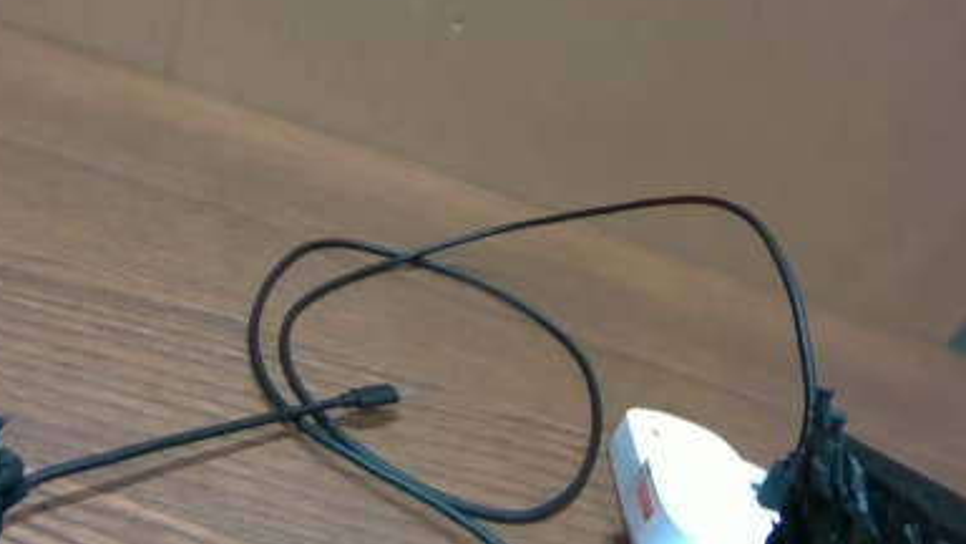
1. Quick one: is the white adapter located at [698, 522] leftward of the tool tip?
No.
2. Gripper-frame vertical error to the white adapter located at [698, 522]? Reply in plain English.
In the eye-in-hand camera, the up/down gap between the gripper's aim and the white adapter located at [698, 522] is 7.0 inches down.
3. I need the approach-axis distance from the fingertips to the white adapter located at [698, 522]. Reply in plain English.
To be level with the white adapter located at [698, 522], the gripper must still advance 6.0 inches.
